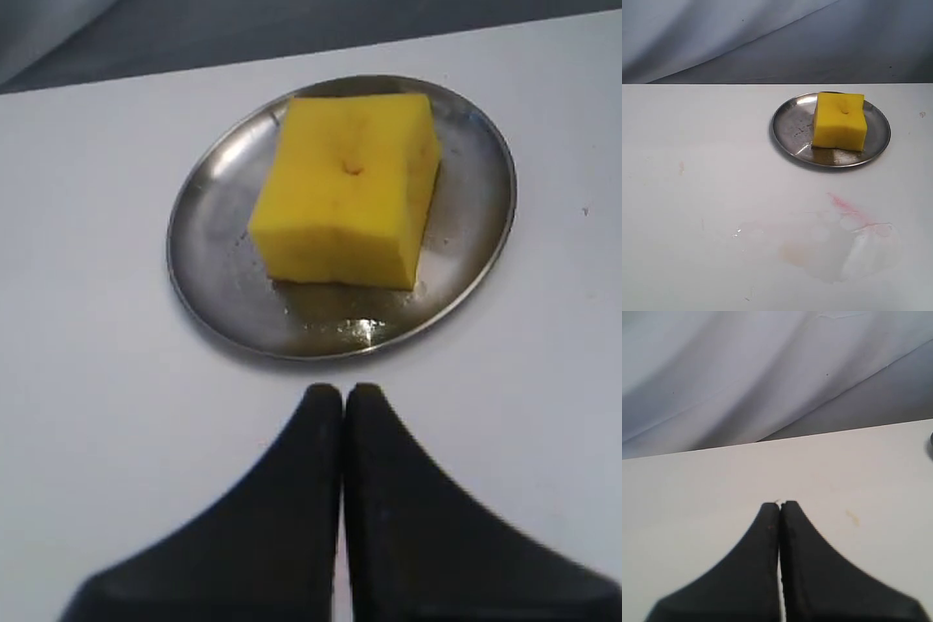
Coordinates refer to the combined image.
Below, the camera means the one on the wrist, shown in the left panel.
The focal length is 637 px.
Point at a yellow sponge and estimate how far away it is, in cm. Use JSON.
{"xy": [349, 188], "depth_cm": 41.4}
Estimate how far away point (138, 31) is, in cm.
91.9
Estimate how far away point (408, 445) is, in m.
0.093
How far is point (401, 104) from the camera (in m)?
0.439
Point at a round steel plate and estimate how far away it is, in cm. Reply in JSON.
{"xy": [472, 220], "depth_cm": 44.7}
